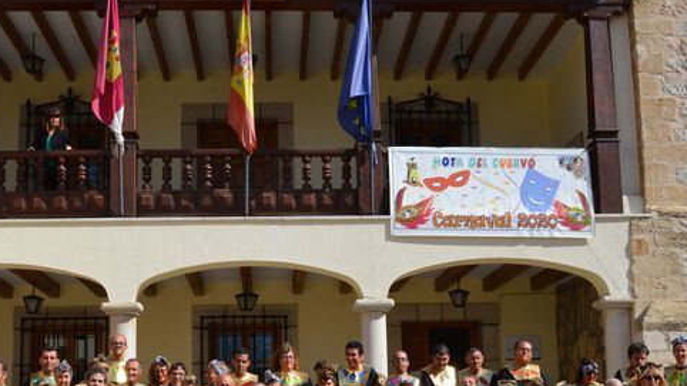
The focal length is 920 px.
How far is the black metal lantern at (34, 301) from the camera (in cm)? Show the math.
Edge pixels: (32, 285), (32, 315)
Real size ≈ 36.6 cm
Apparent size = 315 − 285 = 30 px
Distance = focal length × real size ÷ apparent size = 920 × 36.6 ÷ 30 = 1122.4 cm
